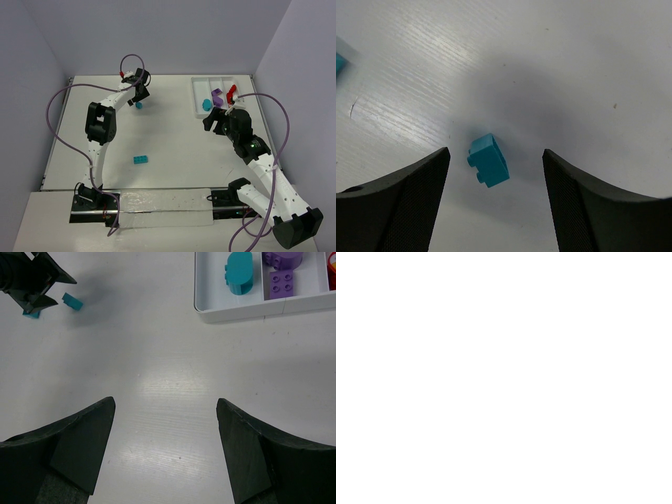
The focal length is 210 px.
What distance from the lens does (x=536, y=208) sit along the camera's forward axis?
0.661 feet

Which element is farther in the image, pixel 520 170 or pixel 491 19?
pixel 520 170

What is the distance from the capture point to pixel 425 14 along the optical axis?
0.500ft

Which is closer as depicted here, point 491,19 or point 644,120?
point 491,19

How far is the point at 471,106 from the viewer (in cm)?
17.2

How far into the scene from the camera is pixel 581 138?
188mm

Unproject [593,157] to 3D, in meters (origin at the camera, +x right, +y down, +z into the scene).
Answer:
(0.086, 0.028, 0.193)

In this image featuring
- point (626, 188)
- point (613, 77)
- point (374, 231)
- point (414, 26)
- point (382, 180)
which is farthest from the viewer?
point (626, 188)

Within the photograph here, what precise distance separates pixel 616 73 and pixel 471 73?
0.404 feet

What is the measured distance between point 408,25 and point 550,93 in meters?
0.12

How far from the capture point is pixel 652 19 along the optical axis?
167mm

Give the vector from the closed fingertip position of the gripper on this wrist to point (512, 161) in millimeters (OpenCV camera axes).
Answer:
(14, 13, 38)

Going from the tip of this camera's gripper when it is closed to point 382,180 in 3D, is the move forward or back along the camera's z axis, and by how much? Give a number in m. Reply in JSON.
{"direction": "back", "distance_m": 0.062}

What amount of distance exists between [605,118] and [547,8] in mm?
107

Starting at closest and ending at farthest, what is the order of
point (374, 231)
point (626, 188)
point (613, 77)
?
point (374, 231)
point (613, 77)
point (626, 188)

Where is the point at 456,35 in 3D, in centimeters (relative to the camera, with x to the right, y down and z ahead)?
(-3.6, -7.1, 15.8)

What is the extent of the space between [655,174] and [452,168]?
0.20m

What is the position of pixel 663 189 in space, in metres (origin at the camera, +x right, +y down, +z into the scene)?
(0.166, 0.064, 0.210)

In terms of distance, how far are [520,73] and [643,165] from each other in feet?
0.50

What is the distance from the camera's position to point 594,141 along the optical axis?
19.0cm

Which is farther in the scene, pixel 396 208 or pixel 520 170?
pixel 520 170

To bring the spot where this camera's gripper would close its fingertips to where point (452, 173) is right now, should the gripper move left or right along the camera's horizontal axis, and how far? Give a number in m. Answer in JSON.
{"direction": "left", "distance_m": 0.040}

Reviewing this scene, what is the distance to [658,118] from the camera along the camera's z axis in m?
0.19

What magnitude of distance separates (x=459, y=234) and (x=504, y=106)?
134mm

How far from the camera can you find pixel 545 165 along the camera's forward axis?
0.480 feet

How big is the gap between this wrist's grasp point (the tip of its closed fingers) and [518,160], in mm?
45

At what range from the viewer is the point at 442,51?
0.16 metres
